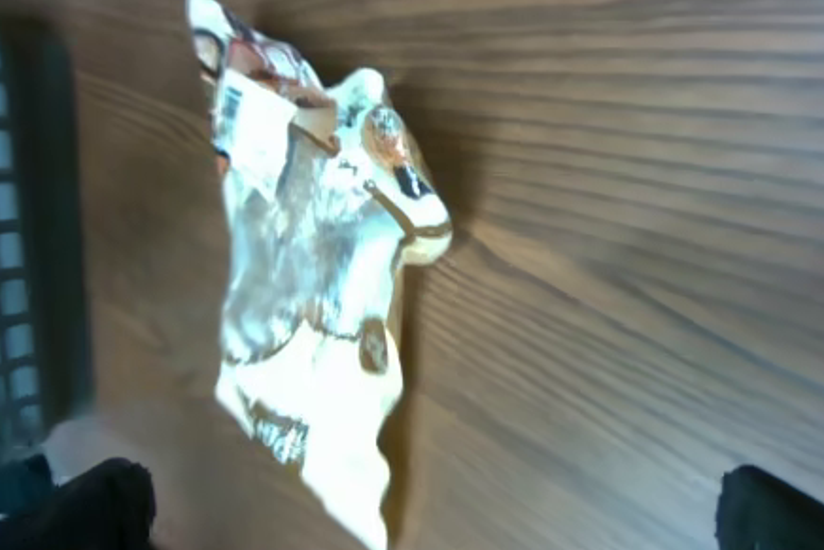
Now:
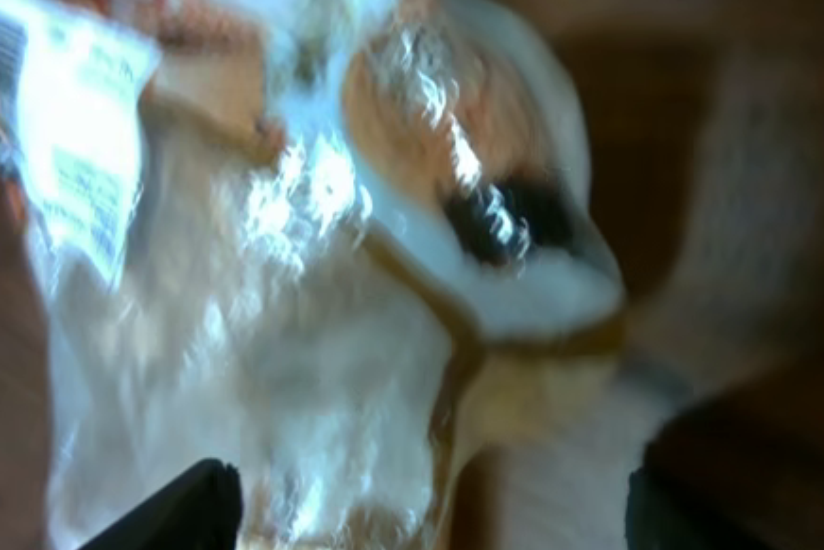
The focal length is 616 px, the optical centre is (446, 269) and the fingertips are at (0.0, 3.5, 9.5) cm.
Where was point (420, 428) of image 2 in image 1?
[389, 268]
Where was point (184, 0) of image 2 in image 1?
[307, 89]
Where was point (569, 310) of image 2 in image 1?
[440, 217]
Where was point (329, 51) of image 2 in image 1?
[357, 113]
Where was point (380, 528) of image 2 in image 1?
[374, 327]
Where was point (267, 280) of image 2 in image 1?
[331, 198]
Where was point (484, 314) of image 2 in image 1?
[411, 218]
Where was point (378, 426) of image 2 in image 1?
[374, 266]
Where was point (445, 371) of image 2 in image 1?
[398, 242]
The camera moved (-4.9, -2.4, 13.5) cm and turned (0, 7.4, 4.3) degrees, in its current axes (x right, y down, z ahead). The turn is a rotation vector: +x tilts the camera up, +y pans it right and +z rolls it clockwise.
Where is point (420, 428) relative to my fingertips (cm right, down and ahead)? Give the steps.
Same point in image 1: (389, 268)
Lens distortion: small
With the camera's turn undone = (389, 268) rotated by (0, -7.4, -4.3) degrees = (307, 275)
Disparity in y = 275 - 428 = -153 px
Pixels from centre = 275 - 269 = 6 px
Depth = (focal length * move down - pixels from centre * move ahead) / disparity = (616 * (-2.4) - 6 * 13.5) / (-153) = (-1478.4 - 81) / (-153) = -1559.4 / (-153) = 10.2 cm
Right of the camera = (x - centre x) * depth / focal length = (420 - 446) * 10.2 / 616 = -0.4 cm
Down from the camera = (y - centre y) * depth / focal length = (428 - 269) * 10.2 / 616 = 2.6 cm
Offset = (right, down, depth) - fingertips = (-0.4, 2.6, 10.2) - (0.0, 3.5, 9.5) = (-0.4, -0.9, 0.7) cm
Would the fingertips close on that exact spot? maybe
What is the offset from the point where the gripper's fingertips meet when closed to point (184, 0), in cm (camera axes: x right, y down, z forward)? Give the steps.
Same point in image 1: (307, 89)
Lens distortion: small
With the camera's turn undone = (307, 89) rotated by (0, -7.4, -4.3) degrees = (207, 96)
Disparity in y = 96 - 0 = 96 px
Pixels from centre = 96 - 269 = -173 px
Depth = (focal length * move down - pixels from centre * move ahead) / disparity = (616 * (-2.4) - (-173) * 13.5) / 96 = (-1478.4 - (-2335.5)) / 96 = 857.1 / 96 = 8.9 cm
Right of the camera = (x - centre x) * depth / focal length = (184 - 446) * 8.9 / 616 = -3.8 cm
Down from the camera = (y - centre y) * depth / focal length = (0 - 269) * 8.9 / 616 = -3.9 cm
Offset = (right, down, depth) - fingertips = (-3.8, -3.9, 8.9) - (0.0, 3.5, 9.5) = (-3.8, -7.4, -0.6) cm
Would the fingertips close on that exact spot? no
